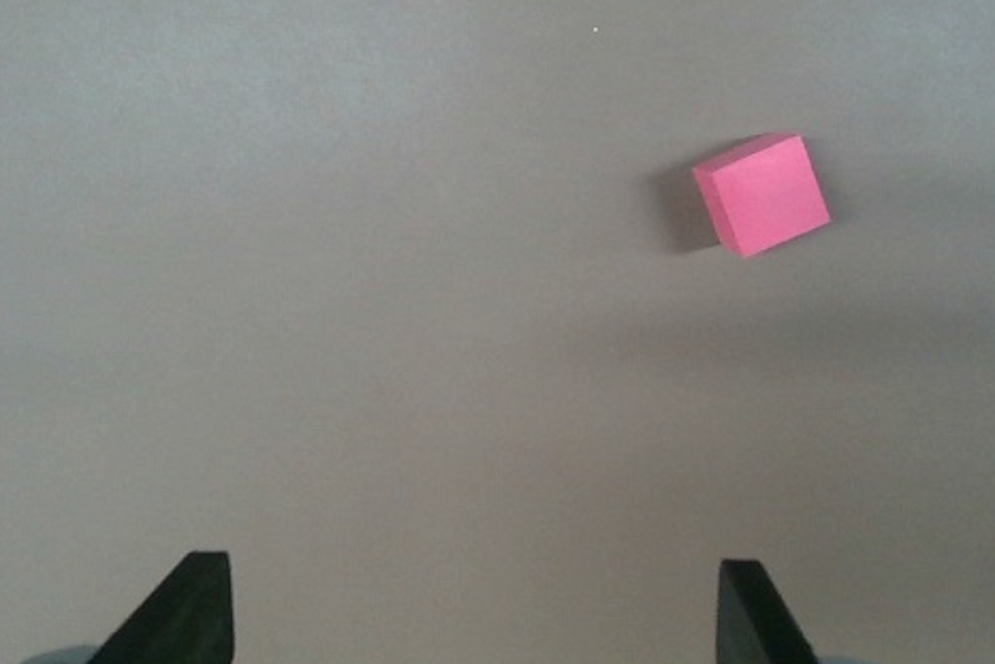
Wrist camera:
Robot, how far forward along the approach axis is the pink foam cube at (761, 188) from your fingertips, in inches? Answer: 14.2 inches
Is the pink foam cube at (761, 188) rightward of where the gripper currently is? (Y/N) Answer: Y
